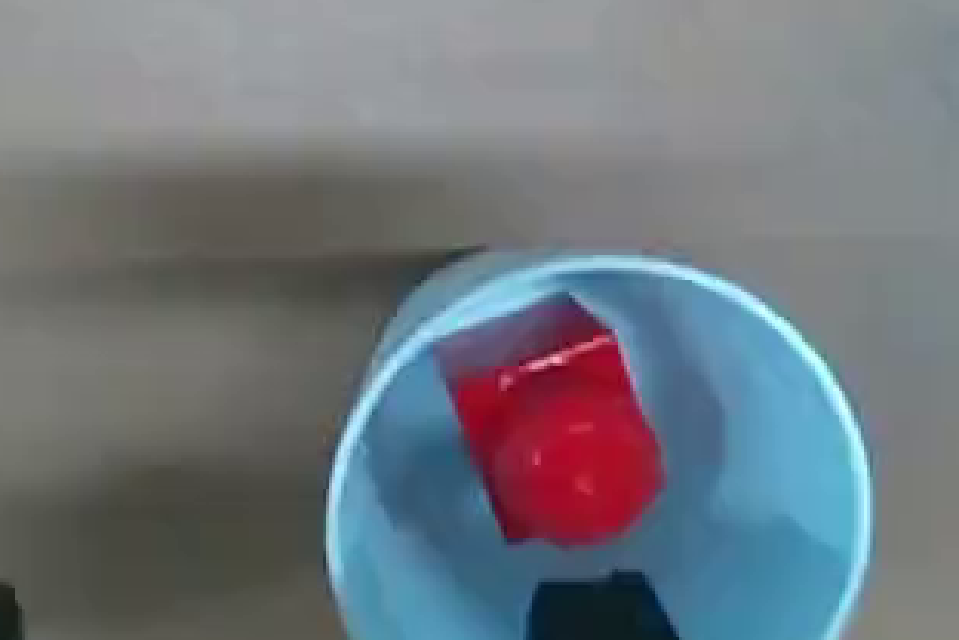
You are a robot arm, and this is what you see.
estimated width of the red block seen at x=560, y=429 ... 1.2 inches
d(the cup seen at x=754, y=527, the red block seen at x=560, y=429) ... 1.3 inches
